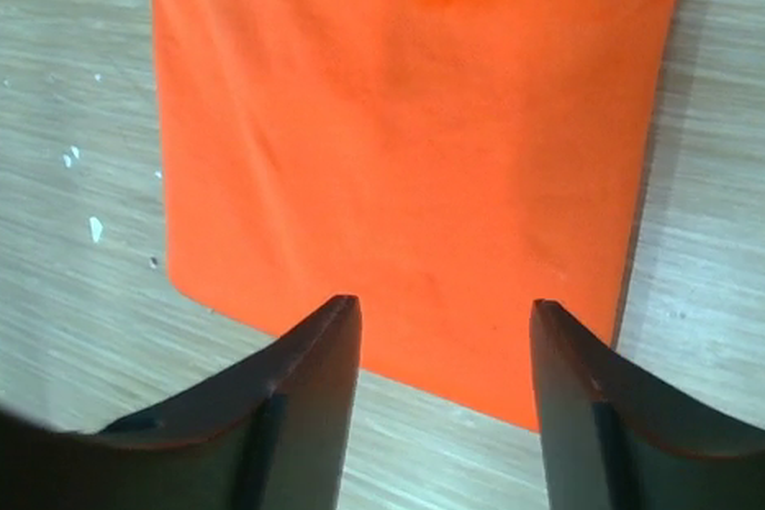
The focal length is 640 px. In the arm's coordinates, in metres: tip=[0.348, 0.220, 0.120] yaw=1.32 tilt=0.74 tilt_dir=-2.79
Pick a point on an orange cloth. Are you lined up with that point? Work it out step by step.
Orange cloth: pixel (411, 28)
Where the gripper would land if it went straight down: (554, 226)
Offset right in the image ≈ -0.052 m
Offset up in the image ≈ 0.065 m
Image right, in the arm's axes = (cos(yaw), sin(yaw)) = (cos(1.32), sin(1.32)) = (0.248, 0.969)
Image up, in the arm's axes = (-sin(yaw), cos(yaw)) = (-0.969, 0.248)
Move = offset right * image right + offset up * image up = -0.052 * (0.248, 0.969) + 0.065 * (-0.969, 0.248) = (-0.076, -0.034) m
Goal = tip + move = (0.348, 0.220) + (-0.076, -0.034) = (0.272, 0.186) m
Distance to move = sqrt((-0.076)^2 + (-0.034)^2) = 0.083 m
Lined up (within 0.02 m)? 0.083 >= 0.02, so no
